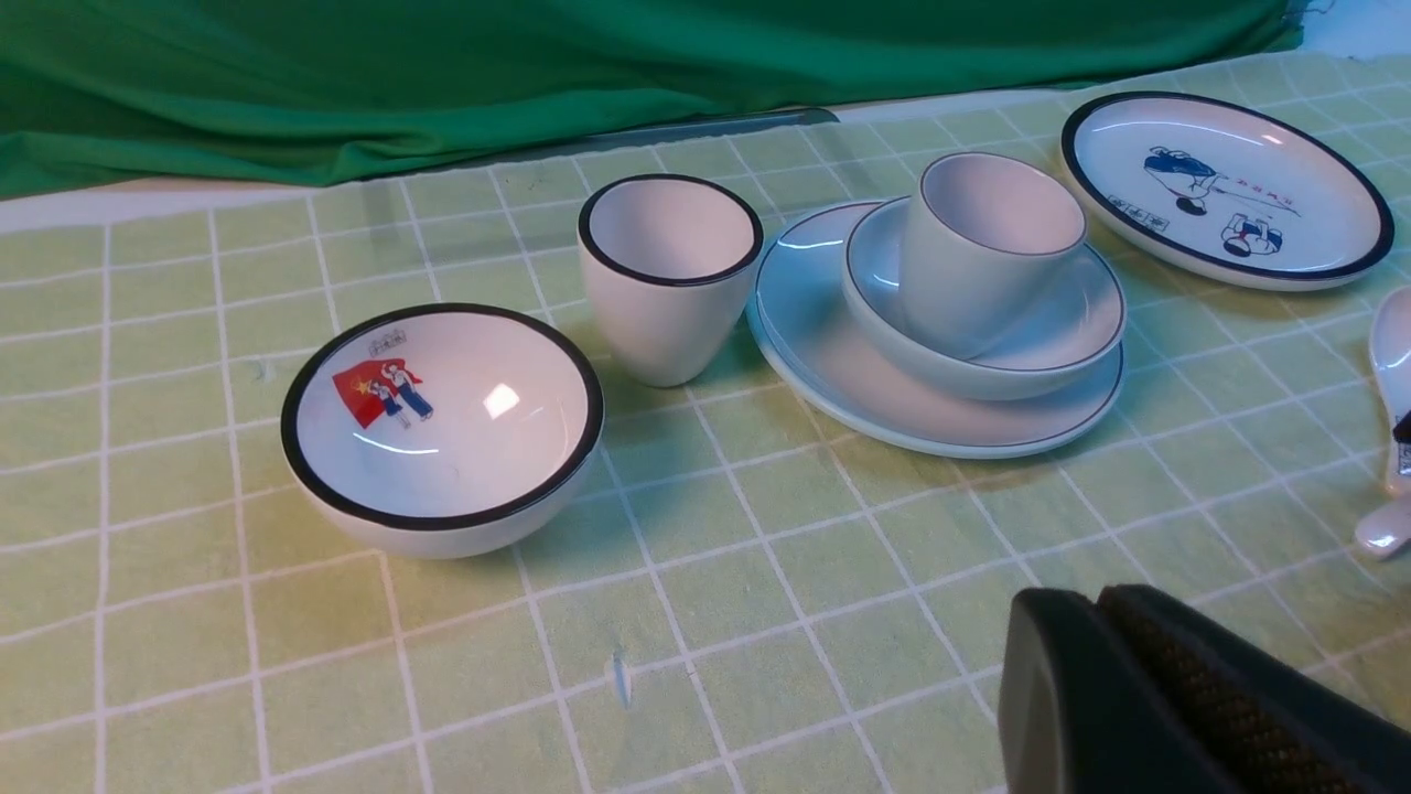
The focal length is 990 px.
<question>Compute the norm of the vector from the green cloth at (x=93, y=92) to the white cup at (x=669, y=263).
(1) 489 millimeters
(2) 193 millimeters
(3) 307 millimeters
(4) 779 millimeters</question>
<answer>3</answer>
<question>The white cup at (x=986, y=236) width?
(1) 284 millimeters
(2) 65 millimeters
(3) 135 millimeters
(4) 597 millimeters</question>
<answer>2</answer>
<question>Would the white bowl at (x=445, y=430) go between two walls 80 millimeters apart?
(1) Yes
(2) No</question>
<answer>2</answer>
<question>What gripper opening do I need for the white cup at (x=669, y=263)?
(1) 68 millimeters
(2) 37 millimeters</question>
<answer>1</answer>
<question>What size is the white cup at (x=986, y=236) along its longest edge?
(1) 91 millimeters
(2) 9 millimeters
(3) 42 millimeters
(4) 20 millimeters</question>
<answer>1</answer>
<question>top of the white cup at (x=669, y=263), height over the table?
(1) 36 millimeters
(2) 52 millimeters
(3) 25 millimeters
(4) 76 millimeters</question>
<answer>4</answer>
